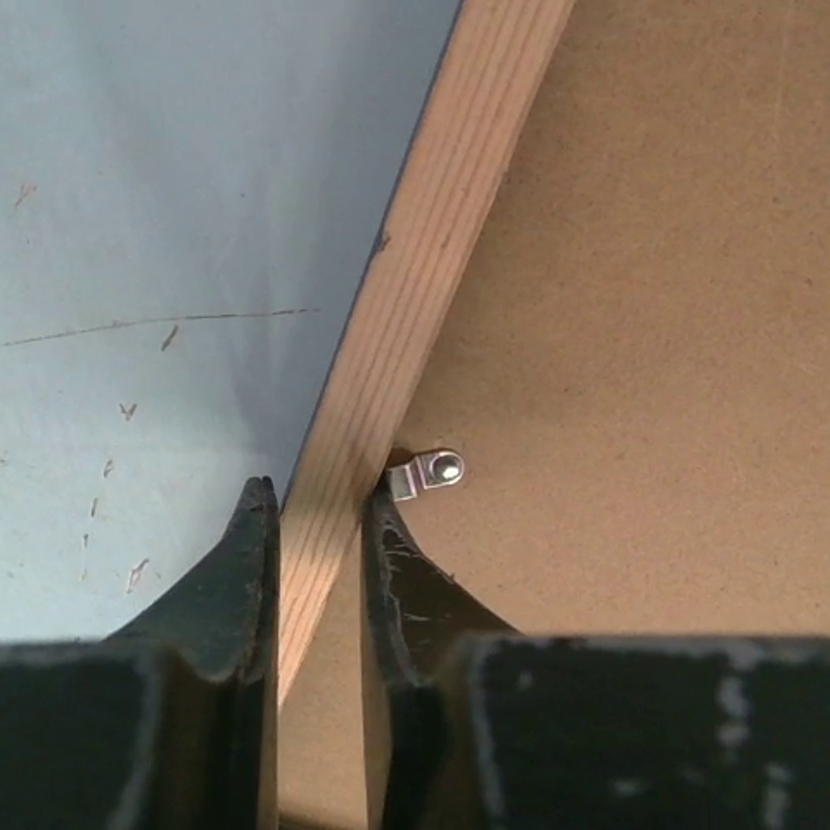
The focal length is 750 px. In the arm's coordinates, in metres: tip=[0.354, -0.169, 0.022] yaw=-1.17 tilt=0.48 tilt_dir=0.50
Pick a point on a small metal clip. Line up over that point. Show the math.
Small metal clip: pixel (434, 471)
Spot straight below the gripper: (339, 480)
Gap right in the picture ≈ 0.019 m
Gap up in the picture ≈ 0.005 m
Picture right, in the arm's axes = (cos(yaw), sin(yaw)) = (cos(-1.17), sin(-1.17)) = (0.390, -0.921)
Picture up, in the arm's axes = (-sin(yaw), cos(yaw)) = (0.921, 0.390)
Move = gap right × picture right + gap up × picture up = 0.019 × (0.390, -0.921) + 0.005 × (0.921, 0.390) = (0.012, -0.016) m
Goal = tip + move = (0.354, -0.169) + (0.012, -0.016) = (0.366, -0.185) m
Length of the move = √(0.012² + (-0.016)²) = 0.02000 m
Lined up to begin with (within 0.02 m)? 0.02000 ≥ 0.02, so no
